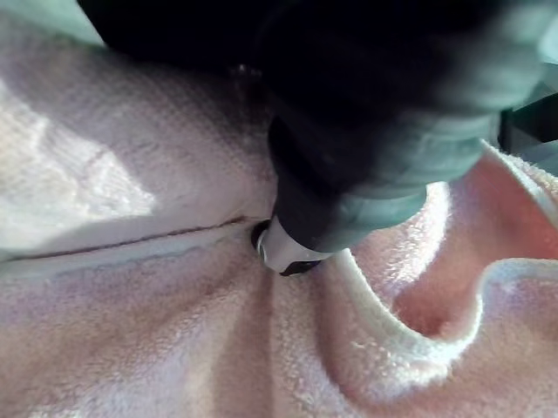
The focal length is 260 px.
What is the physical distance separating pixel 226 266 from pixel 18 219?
0.079 meters

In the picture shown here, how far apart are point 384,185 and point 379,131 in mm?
17

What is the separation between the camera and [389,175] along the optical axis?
0.210ft

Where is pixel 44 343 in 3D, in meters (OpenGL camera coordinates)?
(-0.087, -0.046, -0.093)

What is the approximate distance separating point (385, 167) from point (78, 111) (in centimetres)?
10.9

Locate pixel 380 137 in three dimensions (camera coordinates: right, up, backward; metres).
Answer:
(0.020, 0.017, -0.055)

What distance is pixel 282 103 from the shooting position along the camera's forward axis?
7.0cm

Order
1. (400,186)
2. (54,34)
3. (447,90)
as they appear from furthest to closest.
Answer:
(54,34)
(400,186)
(447,90)

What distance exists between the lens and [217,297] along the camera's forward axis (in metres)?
0.097

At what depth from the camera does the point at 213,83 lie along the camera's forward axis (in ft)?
0.316

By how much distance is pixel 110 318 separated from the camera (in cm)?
9.3

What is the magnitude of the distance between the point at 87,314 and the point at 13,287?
0.132 ft

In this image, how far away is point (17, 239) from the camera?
0.100m

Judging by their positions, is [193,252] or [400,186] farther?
[193,252]

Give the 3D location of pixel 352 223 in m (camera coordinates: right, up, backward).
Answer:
(0.020, -0.002, -0.078)

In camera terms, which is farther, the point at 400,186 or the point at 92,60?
the point at 92,60

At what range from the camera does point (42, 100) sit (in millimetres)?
95

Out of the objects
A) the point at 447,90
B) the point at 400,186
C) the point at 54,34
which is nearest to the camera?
the point at 447,90

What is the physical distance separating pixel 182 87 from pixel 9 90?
5.9cm

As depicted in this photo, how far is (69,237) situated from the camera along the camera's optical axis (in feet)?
0.319

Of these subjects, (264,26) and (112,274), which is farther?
(112,274)

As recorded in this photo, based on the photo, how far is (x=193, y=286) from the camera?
0.320 ft
